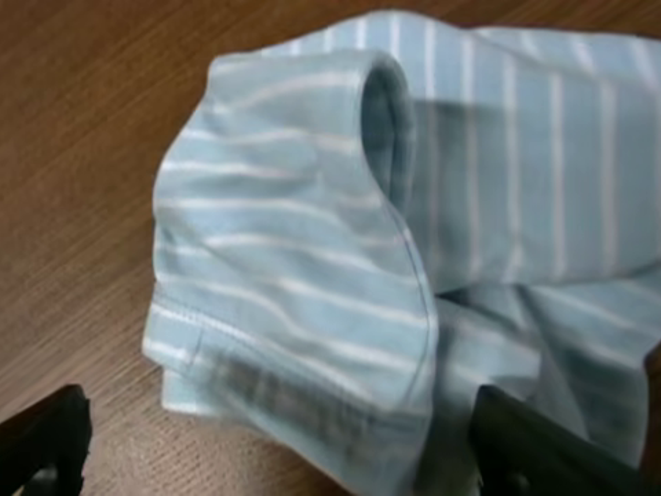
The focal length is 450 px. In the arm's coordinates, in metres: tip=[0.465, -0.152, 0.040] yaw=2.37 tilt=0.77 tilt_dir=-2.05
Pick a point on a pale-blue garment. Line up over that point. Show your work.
Pale-blue garment: pixel (438, 205)
Spot straight below the gripper: (301, 402)
Gap right in the image ≈ 0.037 m
Gap up in the image ≈ 0.052 m
Image right, in the arm's axes = (cos(yaw), sin(yaw)) = (cos(2.37), sin(2.37)) = (-0.717, 0.697)
Image up, in the arm's axes = (-sin(yaw), cos(yaw)) = (-0.697, -0.717)
Move = gap right × image right + gap up × image up = 0.037 × (-0.717, 0.697) + 0.052 × (-0.697, -0.717) = (-0.063, -0.011) m
New position = tip + move = (0.465, -0.152) + (-0.063, -0.011) = (0.402, -0.163) m
Distance to move = √((-0.063)² + (-0.011)²) = 0.064 m
Already lined up (within 0.02 m)? 0.064 ≥ 0.02, so no
